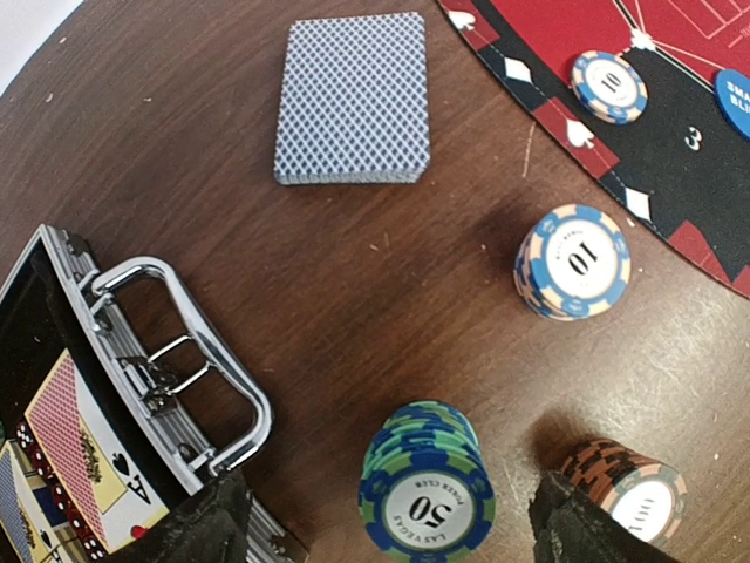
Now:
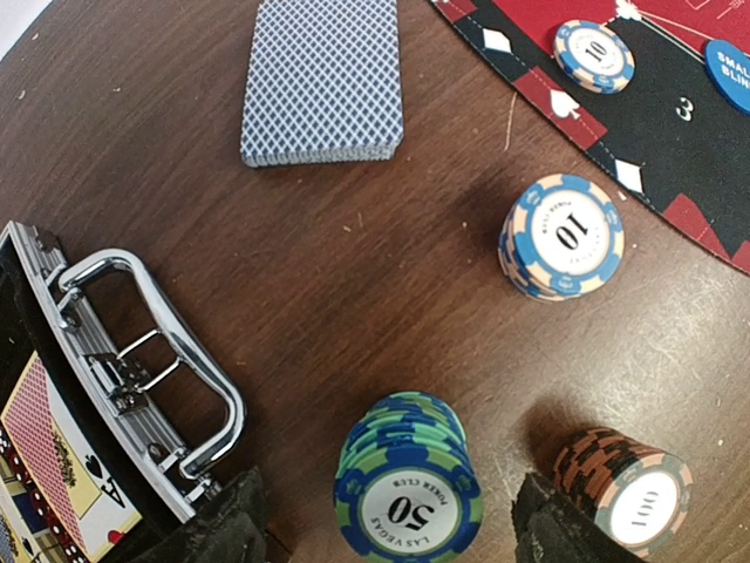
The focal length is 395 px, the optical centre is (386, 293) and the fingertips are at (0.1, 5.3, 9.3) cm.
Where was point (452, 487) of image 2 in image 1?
[469, 489]
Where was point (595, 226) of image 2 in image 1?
[605, 254]
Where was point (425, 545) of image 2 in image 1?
[442, 542]
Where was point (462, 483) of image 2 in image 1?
[477, 485]
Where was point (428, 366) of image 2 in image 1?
[445, 378]
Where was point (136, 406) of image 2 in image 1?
[166, 408]
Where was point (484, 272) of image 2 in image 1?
[500, 292]
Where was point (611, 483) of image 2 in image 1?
[611, 490]
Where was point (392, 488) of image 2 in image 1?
[415, 489]
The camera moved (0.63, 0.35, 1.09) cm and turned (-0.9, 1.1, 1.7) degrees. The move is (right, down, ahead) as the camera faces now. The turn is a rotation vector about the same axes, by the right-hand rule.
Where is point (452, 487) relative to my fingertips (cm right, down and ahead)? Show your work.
Same point in image 1: (469, 489)
Lens distortion: too large to triangulate
Depth ≈ 9.3 cm
Right of the camera ≈ 1.7 cm
Down from the camera ≈ 5.0 cm
Offset = (right, down, depth) − fingertips = (1.7, 5.0, 9.3) − (0.1, 5.3, 9.3) = (1.6, -0.3, 0.0) cm
Would closing now pinch that exact spot? yes
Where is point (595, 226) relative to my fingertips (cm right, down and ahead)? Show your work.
Same point in image 1: (605, 254)
Lens distortion: noticeable, but triangulation still works here
Without the rotation = (605, 254) rotated by (0.9, -1.1, -1.7) degrees = (594, 242)
Disparity in y = 242 − 226 = 16 px
Pixels from centre = 242 − 293 = -51 px
Depth = (focal length × move down − pixels from centre × move ahead) ÷ disparity = (395 × 0.35 − (-51) × 1.09) ÷ 16 = (138.25 − (-55.59)) ÷ 16 = 193.84 ÷ 16 = 12.1 cm
Right of the camera ≈ 7.2 cm
Down from the camera ≈ -2.3 cm
Offset = (right, down, depth) − fingertips = (7.2, -2.3, 12.1) − (0.1, 5.3, 9.3) = (7.1, -7.6, 2.8) cm
Would closing now pinch that exact spot? no
